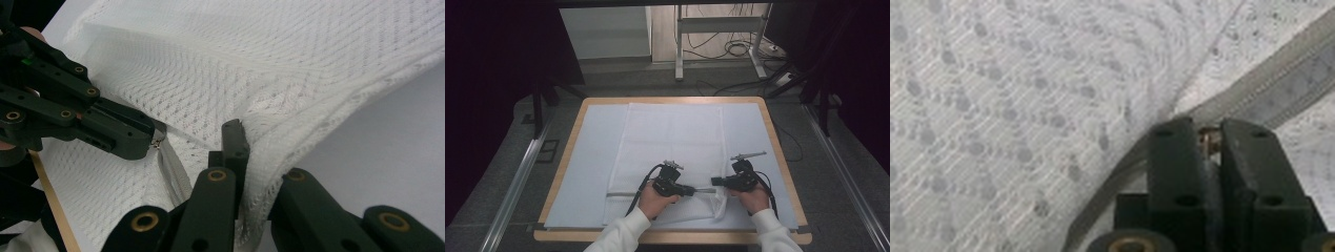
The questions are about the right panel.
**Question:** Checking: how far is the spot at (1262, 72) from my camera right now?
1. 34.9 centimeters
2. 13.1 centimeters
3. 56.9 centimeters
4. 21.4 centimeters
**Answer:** 2

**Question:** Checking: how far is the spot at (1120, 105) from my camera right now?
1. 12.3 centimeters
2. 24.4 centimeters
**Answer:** 1

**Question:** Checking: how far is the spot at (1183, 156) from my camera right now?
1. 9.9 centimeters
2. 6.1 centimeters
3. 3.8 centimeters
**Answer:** 1

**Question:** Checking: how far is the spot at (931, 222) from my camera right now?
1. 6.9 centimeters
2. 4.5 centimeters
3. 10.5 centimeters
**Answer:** 3

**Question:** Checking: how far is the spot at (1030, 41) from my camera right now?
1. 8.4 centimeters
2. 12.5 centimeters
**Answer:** 2

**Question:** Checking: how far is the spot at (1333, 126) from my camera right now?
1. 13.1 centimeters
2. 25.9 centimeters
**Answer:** 1

